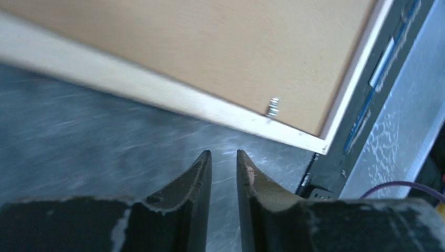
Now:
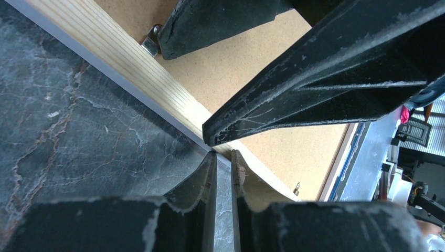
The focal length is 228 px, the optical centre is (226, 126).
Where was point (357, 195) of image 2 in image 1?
[415, 109]
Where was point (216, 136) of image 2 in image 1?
moved
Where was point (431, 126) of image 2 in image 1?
out of view
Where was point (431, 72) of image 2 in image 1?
moved
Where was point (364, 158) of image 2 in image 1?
[426, 57]
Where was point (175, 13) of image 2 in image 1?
moved
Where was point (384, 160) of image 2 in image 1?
out of view
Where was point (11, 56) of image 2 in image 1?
out of view
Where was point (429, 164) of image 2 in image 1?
out of view
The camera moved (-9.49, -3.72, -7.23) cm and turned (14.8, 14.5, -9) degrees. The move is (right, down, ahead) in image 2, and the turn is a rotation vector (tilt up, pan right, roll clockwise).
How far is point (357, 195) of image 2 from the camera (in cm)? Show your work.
Match in image 1: (415, 109)
Lens distortion: small
With the camera's turn undone = (415, 109) rotated by (-14.8, -14.5, 9) degrees = (333, 189)
Disparity in x = 333 - 357 = -24 px
Pixels from centre = 333 - 226 = 107 px
Depth = (focal length * move right - pixels from centre * move ahead) / disparity = (228 * (-9.49) - 107 * (-7.23)) / (-24) = (-2163.72 - (-773.61)) / (-24) = -1390.11 / (-24) = 57.9 cm
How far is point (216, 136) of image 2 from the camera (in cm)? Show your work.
Match in image 1: it moved, so can't triangulate
Estimated depth ≈ 8.0 cm
